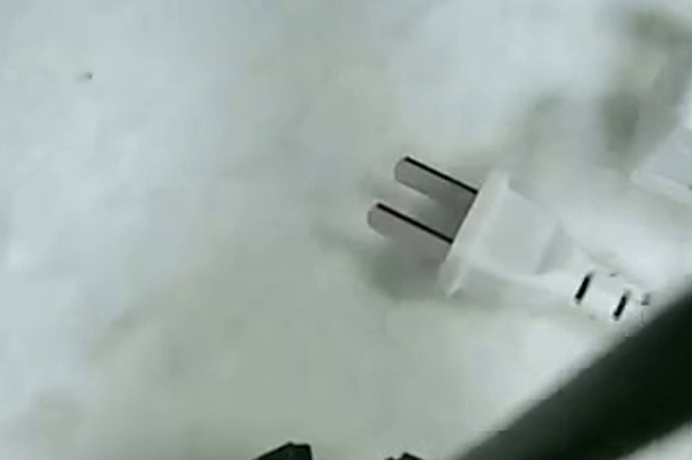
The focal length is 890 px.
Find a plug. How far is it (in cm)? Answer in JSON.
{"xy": [502, 251], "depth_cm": 15.0}
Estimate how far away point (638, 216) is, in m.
0.162
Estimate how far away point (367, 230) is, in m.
0.167
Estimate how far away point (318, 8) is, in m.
0.177
